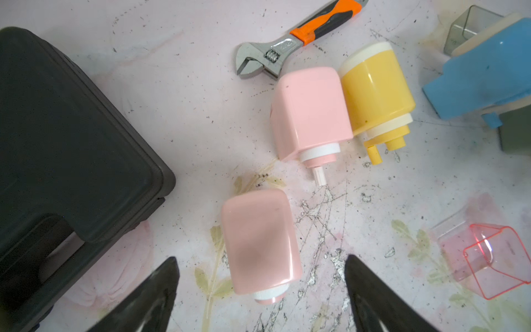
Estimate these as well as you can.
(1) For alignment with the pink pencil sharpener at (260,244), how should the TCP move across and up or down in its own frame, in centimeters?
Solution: 0.1cm left; 2.2cm down
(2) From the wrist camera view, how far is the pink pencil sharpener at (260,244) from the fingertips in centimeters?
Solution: 3.9cm
